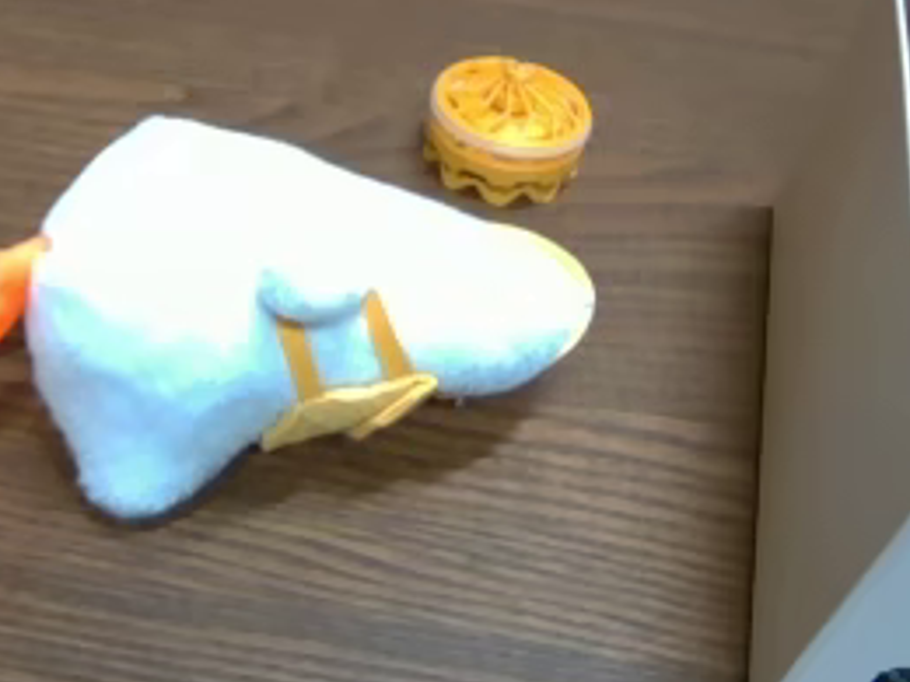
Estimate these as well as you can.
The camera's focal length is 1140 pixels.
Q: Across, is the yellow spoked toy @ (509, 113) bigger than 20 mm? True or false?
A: true
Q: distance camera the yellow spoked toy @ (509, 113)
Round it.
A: about 36 cm
